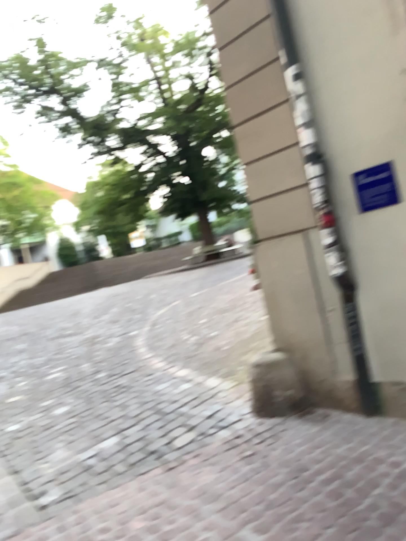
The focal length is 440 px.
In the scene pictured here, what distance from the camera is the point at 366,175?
2998 mm

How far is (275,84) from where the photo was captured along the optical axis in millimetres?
3367

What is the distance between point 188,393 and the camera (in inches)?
171

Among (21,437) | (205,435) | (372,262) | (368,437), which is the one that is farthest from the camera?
(21,437)

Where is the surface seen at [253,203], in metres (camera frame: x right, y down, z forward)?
(0.41, -0.55, 3.68)

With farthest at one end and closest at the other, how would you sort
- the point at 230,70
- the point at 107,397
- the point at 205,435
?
the point at 107,397 → the point at 230,70 → the point at 205,435

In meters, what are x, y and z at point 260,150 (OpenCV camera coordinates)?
(0.45, -0.95, 3.54)

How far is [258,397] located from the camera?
3543 millimetres

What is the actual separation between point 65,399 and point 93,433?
47.5 inches

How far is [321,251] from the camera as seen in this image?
330 centimetres

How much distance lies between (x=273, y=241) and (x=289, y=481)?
180 cm

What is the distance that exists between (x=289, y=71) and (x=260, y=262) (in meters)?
1.46

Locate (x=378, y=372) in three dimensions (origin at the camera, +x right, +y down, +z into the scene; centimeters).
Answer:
(124, 73, 315)

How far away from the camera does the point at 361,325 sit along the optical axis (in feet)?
10.4

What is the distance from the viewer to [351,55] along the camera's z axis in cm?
293

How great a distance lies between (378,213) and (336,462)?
1.62m

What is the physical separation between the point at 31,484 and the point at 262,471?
163cm

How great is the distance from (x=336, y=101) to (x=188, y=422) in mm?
2714

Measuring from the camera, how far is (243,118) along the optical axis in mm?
3584

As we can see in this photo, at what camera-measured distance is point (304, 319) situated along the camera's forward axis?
3.50 m

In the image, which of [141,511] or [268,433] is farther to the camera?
[268,433]

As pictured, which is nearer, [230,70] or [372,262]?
[372,262]

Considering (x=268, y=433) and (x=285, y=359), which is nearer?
(x=268, y=433)
